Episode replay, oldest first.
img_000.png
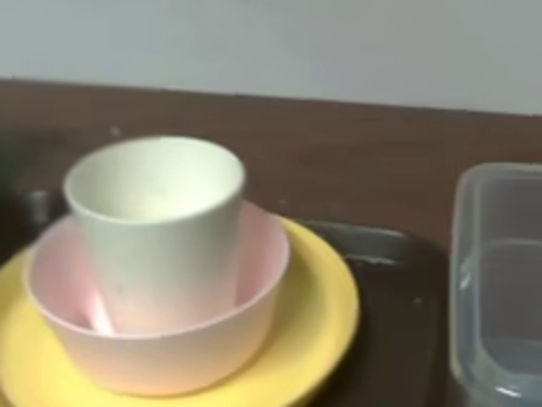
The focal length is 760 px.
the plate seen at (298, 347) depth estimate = 355 mm
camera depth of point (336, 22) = 580 mm
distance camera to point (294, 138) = 561 mm
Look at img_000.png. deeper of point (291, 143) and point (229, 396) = Point (291, 143)
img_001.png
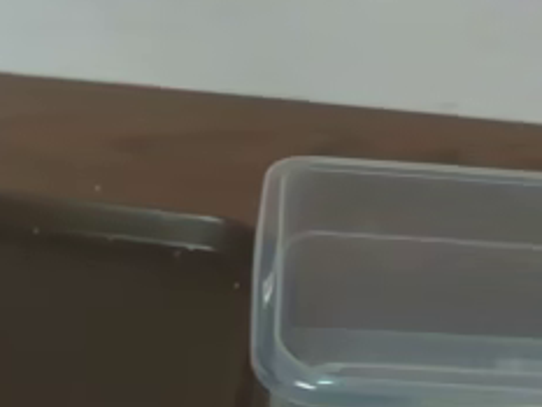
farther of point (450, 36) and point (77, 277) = Point (450, 36)
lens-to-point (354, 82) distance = 614 mm
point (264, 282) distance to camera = 241 mm
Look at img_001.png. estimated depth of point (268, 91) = 623 mm
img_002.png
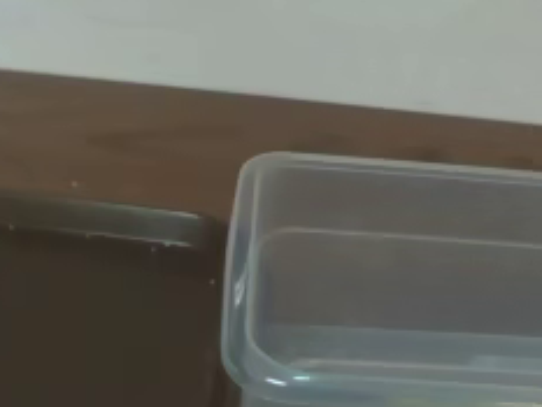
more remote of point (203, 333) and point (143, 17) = Point (143, 17)
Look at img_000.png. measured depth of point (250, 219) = 363 mm
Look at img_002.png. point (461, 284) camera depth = 346 mm
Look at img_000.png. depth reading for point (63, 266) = 347 mm
